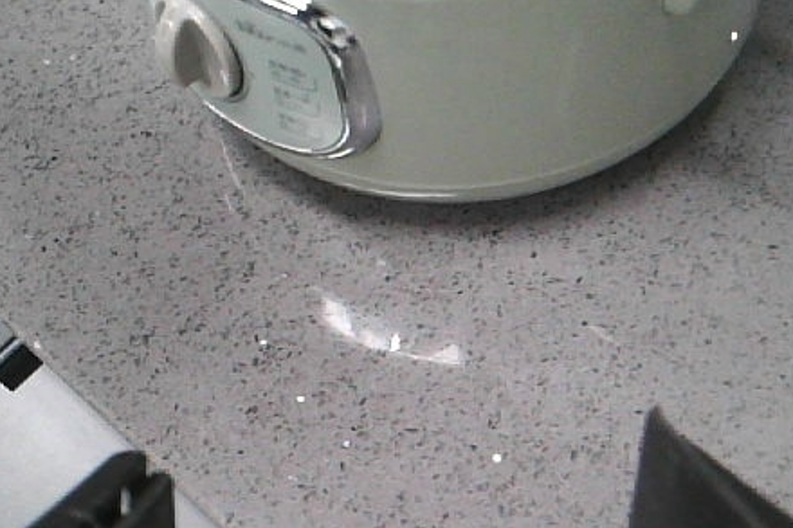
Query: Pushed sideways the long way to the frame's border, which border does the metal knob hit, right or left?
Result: Right.
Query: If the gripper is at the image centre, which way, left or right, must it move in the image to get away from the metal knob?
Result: Right.
